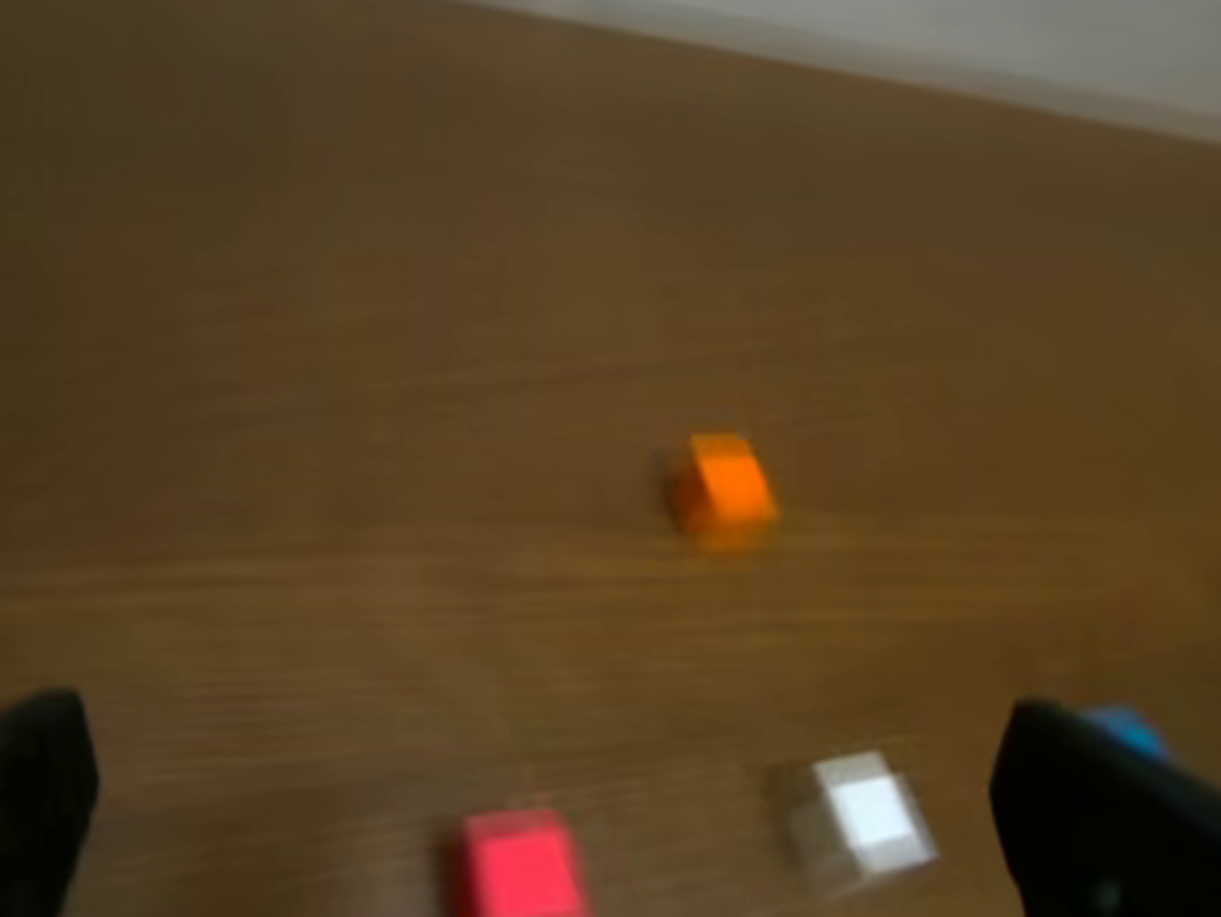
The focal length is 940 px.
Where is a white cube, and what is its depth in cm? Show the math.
Position in the image: (863, 840)
Opposite edges: (798, 839), (912, 798)
Apparent size = sqrt((912 - 798)^2 + (839 - 798)^2) = 121 px
Physical size: about 4.0 cm
Distance from the camera = focal length * physical size / apparent size = 940 * 4.0 / 121 = 31.1 cm
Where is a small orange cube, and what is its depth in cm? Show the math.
Position in the image: (721, 493)
Opposite edges: (691, 438), (746, 547)
Apparent size = sqrt((746 - 691)^2 + (547 - 438)^2) = 122 px
Physical size: about 4.7 cm
Distance from the camera = focal length * physical size / apparent size = 940 * 4.7 / 122 = 36.2 cm
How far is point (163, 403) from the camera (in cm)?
33.2
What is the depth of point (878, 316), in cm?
50.4
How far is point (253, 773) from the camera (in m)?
0.261
